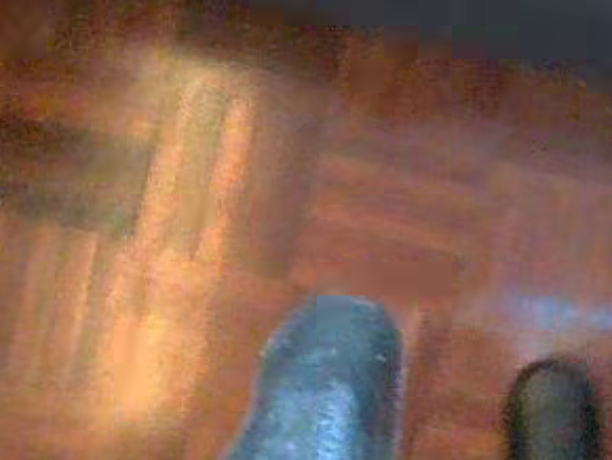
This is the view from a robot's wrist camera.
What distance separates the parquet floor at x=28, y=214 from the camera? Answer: 0.750 m
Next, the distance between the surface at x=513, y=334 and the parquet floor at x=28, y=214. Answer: 0.409 m
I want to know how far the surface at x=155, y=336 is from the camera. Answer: 0.722 m
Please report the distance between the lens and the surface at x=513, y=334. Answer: 0.656 m
